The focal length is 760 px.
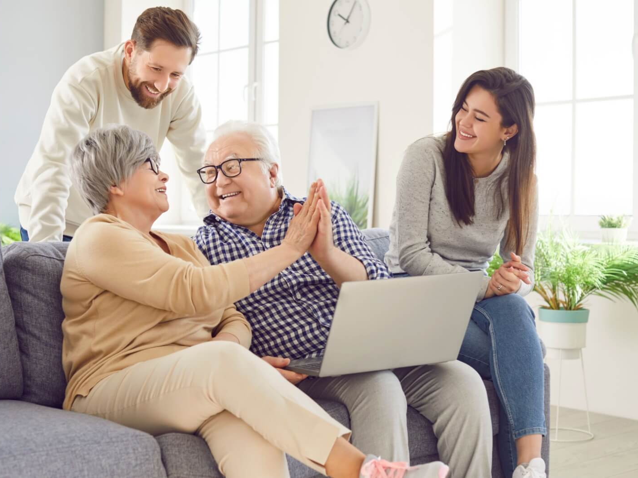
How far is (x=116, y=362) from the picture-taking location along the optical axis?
1704mm

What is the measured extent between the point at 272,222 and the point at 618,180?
2.30 m

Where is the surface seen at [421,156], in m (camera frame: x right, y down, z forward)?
(0.32, -0.26, 2.41)

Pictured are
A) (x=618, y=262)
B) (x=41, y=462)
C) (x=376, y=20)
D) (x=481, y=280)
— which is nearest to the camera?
(x=41, y=462)

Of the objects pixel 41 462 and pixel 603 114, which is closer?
pixel 41 462

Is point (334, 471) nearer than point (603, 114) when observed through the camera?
Yes

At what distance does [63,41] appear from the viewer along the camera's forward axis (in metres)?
5.67

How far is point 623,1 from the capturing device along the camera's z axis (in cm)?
377

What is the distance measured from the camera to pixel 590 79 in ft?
12.8

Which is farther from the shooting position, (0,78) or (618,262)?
(0,78)

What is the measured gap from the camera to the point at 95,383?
5.55 feet

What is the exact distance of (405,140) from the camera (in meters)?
4.16

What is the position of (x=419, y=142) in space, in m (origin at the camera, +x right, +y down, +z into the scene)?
(0.33, -0.31, 2.46)

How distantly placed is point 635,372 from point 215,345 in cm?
261

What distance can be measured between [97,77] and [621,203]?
8.55 feet

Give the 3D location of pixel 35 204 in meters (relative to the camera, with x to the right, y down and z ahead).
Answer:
(-0.89, -0.11, 2.36)

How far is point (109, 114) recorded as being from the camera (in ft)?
8.70

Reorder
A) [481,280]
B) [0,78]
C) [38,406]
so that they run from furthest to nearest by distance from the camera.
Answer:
[0,78], [481,280], [38,406]

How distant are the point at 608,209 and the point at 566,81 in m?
0.72

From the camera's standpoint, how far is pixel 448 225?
2.40 meters

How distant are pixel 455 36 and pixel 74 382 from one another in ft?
9.72

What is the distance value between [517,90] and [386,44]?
76.5 inches

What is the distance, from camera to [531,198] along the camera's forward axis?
2.44m
